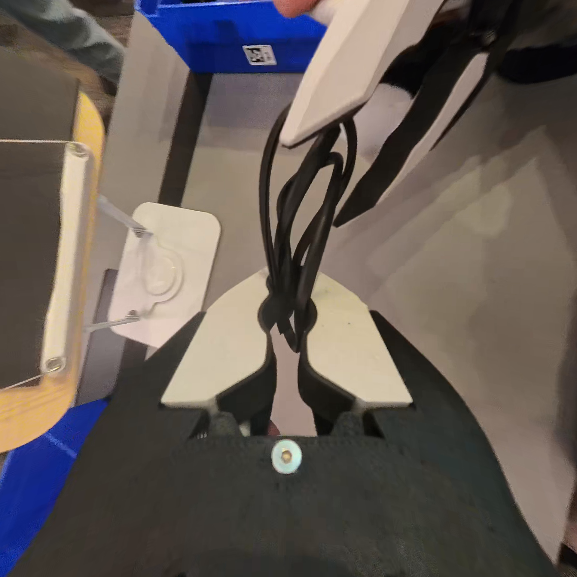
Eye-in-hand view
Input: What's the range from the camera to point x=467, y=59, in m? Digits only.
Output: 0.106
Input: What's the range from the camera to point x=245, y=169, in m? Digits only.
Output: 0.374
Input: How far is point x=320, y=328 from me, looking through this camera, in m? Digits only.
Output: 0.086
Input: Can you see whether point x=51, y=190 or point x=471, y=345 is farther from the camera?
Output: point x=471, y=345
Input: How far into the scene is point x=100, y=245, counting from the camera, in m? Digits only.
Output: 0.430
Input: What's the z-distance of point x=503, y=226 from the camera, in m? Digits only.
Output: 0.294
